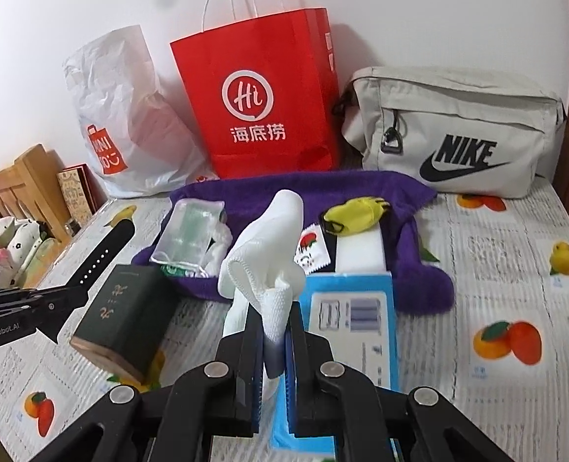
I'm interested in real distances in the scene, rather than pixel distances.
The direct distance between the spot at pixel (359, 133) and the spot at pixel (383, 246) works out to 21.9 cm.
The blue packet located at (346, 316) lies at roughly 23.5 cm from the camera.
Measured from the camera, the farther of the spot at pixel (125, 300) and the spot at pixel (359, 133) is the spot at pixel (359, 133).
Measured in 3D, the distance from the blue packet located at (346, 316) to the spot at pixel (423, 127) is 28.8 cm.
Depth comparison of the spot at pixel (397, 18) and the spot at pixel (283, 17): the farther is the spot at pixel (397, 18).
Of the spot at pixel (383, 246) and the spot at pixel (423, 127), the more remote from the camera is the spot at pixel (423, 127).
The distance from the camera to the spot at pixel (406, 184) is 39.8 cm.
As the crow flies, the spot at pixel (283, 17) to the spot at pixel (397, 18) is 20.7 cm.
